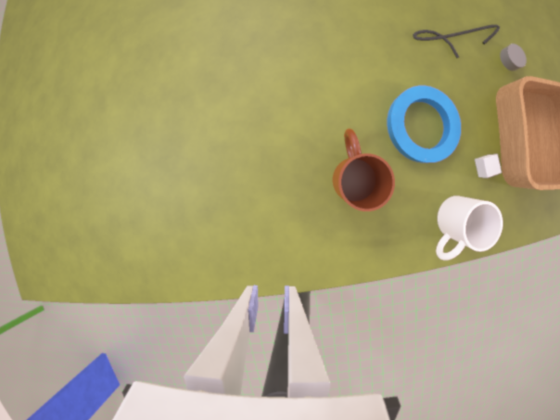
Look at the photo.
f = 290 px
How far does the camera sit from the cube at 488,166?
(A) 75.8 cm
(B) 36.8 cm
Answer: (B) 36.8 cm
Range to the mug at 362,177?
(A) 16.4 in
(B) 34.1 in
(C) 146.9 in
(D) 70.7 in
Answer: (A) 16.4 in
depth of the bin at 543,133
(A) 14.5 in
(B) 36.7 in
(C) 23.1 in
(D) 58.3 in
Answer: (A) 14.5 in
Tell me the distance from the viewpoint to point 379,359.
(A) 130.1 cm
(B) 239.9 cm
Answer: (A) 130.1 cm
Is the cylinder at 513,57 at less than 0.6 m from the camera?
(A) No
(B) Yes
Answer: (B) Yes
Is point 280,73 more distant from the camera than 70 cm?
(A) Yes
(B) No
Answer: (B) No
